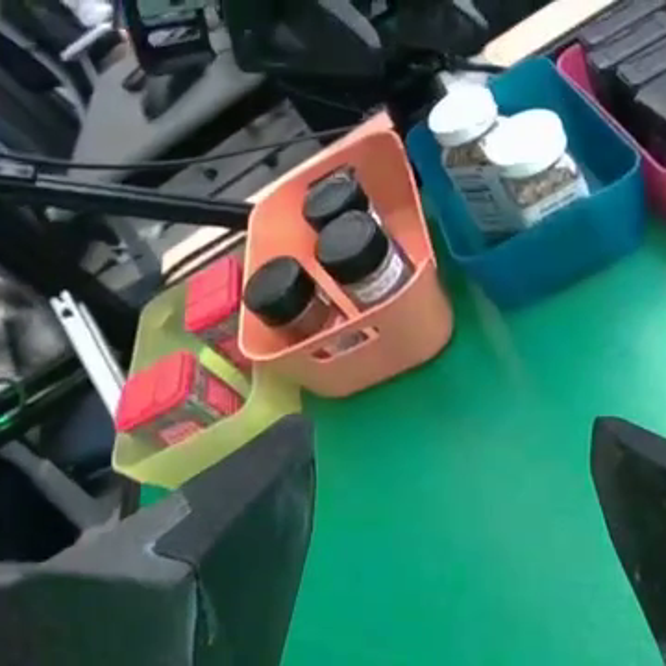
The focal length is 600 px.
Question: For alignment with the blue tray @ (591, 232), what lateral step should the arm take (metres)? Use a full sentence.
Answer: The lateral offset of the blue tray @ (591, 232) from the gripper fingertips is 0.110 metres right.

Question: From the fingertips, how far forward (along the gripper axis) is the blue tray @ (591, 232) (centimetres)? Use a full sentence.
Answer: The forward distance from the fingertips along the gripper's pointing direction to the blue tray @ (591, 232) is 28.2 centimetres.

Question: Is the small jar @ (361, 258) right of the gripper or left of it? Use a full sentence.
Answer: The small jar @ (361, 258) lies to the gripper's left.

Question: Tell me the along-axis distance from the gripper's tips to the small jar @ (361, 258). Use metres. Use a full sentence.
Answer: The remaining forward travel before the fingers are even with the small jar @ (361, 258) is 0.265 metres.

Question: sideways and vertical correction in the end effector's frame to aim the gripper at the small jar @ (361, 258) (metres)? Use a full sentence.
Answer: To center the small jar @ (361, 258) on the tool axis, the gripper moves 0.034 metres left and 0.028 metres down.

